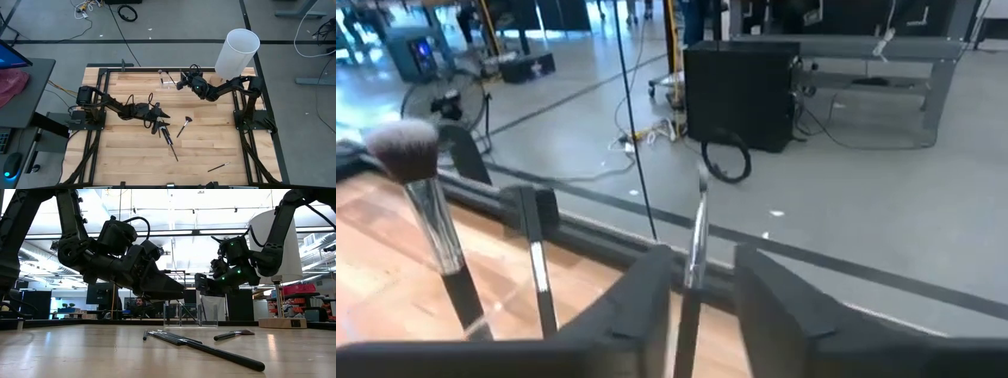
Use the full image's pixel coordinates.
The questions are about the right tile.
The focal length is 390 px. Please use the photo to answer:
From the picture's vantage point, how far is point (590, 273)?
284mm

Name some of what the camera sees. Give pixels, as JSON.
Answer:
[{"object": "thin stick", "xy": [692, 247]}]

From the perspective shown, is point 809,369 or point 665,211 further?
point 665,211

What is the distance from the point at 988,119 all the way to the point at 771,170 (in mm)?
1448

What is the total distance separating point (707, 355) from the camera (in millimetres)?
220

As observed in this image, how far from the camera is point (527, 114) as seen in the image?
3.013 m

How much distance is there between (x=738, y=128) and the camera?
2187 millimetres

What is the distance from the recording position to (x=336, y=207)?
390mm

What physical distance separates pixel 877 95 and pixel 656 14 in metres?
3.501

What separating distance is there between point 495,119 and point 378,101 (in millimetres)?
1384

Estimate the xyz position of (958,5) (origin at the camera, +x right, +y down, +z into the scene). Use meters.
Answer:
(1.316, -0.842, 1.787)

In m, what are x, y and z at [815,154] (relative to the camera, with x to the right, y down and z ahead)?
(0.776, -0.186, 2.100)

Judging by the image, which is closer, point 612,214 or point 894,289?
point 894,289

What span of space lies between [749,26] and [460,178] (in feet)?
7.822

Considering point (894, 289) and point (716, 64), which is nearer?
point (894, 289)

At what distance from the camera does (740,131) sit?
2.184 m

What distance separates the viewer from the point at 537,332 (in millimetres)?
242

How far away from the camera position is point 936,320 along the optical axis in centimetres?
116.4
